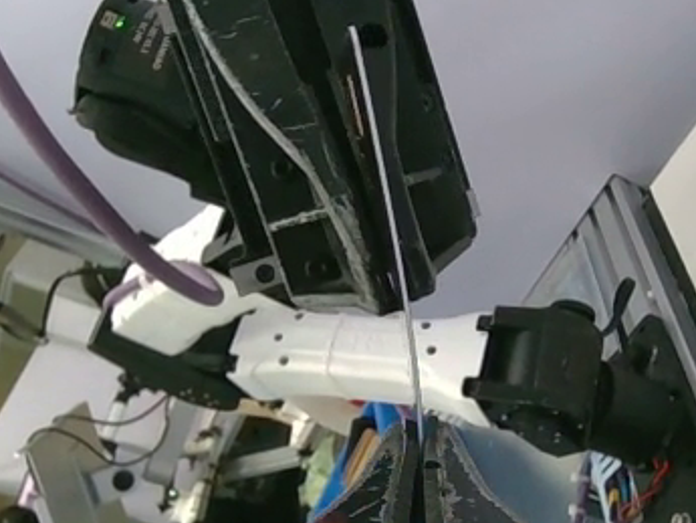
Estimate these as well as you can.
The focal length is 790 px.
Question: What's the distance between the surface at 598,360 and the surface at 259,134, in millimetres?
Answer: 344

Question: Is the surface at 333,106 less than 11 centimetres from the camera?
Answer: no

